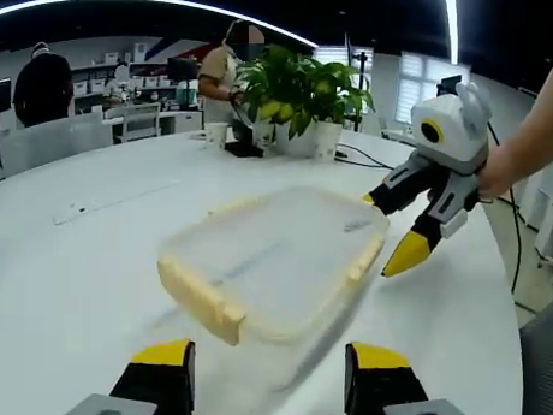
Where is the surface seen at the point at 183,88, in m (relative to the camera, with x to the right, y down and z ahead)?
(-1.608, -2.120, 3.910)

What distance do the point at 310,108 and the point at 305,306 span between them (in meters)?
0.618

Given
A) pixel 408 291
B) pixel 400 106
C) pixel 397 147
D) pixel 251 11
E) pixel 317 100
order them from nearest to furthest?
pixel 408 291 → pixel 317 100 → pixel 397 147 → pixel 251 11 → pixel 400 106

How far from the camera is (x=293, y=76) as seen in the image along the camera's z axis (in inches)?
23.53

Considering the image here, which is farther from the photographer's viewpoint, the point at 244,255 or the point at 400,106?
the point at 400,106

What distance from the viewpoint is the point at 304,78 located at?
0.596 meters

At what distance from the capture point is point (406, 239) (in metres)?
0.204

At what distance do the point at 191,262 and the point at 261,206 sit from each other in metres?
0.086

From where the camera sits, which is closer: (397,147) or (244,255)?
(244,255)

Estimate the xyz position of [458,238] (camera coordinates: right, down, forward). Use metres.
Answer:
(0.306, 0.046, 0.344)

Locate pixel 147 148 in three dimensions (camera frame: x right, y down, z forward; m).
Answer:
(-0.424, -0.201, 0.748)

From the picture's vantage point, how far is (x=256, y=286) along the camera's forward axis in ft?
0.375

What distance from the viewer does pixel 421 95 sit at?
4.559 meters

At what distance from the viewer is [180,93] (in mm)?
3906

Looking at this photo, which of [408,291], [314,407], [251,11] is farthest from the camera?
[251,11]

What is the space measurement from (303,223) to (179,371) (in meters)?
0.132

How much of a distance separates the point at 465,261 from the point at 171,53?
22.303 feet

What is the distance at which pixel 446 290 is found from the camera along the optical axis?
226 mm

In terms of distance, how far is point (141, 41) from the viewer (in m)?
4.392

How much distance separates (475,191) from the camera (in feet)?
0.627

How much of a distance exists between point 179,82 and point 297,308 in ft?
15.549

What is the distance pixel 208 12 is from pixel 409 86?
4513 mm
